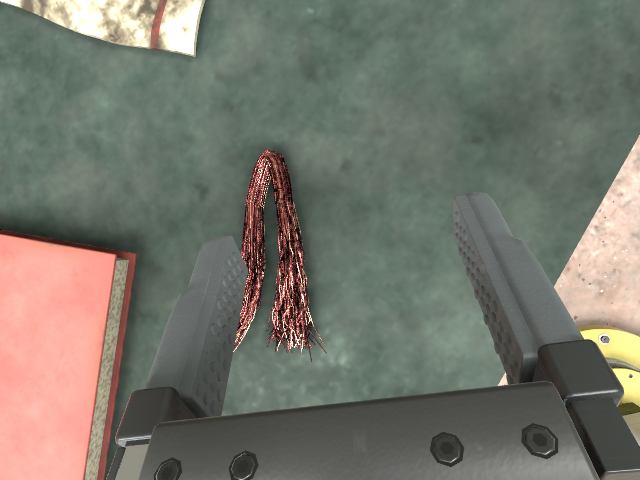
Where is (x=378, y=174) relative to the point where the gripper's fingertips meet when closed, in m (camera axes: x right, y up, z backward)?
(0.029, 0.040, -0.124)

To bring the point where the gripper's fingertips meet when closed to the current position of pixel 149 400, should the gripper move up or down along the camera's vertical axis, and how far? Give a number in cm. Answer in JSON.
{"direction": "down", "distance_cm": 3.6}

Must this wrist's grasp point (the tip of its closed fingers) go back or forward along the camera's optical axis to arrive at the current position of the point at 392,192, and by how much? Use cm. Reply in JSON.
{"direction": "forward", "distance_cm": 12.3}

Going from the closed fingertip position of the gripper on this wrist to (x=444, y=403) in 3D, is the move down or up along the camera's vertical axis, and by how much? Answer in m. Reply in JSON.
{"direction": "down", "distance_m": 0.028}

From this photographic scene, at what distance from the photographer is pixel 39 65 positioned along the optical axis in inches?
11.43

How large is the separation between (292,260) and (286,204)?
36mm

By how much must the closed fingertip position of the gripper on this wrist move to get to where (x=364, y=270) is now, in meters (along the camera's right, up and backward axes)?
(0.021, -0.021, -0.125)

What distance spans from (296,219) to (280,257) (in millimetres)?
26

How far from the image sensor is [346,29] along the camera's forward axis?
0.845ft

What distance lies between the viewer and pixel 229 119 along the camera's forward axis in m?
0.269

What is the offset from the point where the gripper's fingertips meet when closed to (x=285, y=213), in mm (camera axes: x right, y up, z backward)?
(-29, 15, -123)

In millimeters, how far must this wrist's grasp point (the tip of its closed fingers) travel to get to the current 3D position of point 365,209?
128

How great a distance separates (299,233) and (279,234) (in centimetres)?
1.3

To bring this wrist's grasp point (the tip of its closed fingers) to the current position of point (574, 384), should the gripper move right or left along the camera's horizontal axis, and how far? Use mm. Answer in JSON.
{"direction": "right", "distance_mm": 37}

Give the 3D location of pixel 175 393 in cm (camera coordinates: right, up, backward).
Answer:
(-3.1, -3.3, -8.8)

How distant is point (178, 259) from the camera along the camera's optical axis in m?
0.274

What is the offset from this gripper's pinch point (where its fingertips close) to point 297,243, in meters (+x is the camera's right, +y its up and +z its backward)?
(-0.021, -0.004, -0.123)

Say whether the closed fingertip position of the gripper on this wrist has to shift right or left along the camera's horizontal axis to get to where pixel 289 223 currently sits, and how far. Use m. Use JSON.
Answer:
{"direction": "left", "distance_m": 0.027}

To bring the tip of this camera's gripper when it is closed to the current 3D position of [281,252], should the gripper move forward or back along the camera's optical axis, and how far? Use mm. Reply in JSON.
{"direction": "forward", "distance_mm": 124}

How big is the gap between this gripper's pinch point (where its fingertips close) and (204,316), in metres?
0.050
